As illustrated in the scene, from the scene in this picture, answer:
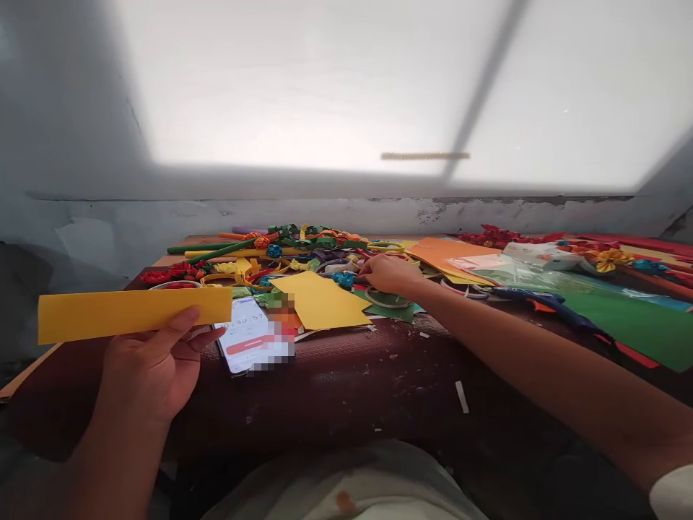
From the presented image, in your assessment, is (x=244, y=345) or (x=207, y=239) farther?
(x=207, y=239)

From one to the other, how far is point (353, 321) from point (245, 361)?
0.158 meters

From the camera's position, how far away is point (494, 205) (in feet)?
3.253

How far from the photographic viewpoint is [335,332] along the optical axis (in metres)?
0.310

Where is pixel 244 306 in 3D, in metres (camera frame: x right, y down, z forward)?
(-0.156, 0.094, 0.327)

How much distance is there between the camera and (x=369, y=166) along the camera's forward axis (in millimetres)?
729

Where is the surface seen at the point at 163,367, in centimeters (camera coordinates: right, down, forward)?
(-15.1, 11.8, 16.6)

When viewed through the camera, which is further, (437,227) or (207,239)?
(437,227)

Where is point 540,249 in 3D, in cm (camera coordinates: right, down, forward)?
(47.8, -3.4, 66.4)

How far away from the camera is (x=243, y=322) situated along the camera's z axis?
29.2 centimetres

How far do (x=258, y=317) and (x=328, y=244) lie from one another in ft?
0.907

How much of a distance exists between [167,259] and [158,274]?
0.144m

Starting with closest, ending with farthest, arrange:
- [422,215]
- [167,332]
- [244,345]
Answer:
[167,332] → [244,345] → [422,215]

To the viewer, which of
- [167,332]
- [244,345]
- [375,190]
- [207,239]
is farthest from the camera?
[375,190]

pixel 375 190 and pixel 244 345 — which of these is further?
pixel 375 190

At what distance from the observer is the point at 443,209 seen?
930 millimetres

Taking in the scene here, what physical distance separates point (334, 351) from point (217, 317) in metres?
0.149

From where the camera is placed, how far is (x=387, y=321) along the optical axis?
1.141ft

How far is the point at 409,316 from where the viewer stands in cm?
37.1

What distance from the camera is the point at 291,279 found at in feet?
1.304

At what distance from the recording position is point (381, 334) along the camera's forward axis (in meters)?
0.321

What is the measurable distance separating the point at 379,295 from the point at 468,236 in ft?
1.943

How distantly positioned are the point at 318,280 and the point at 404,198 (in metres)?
0.605
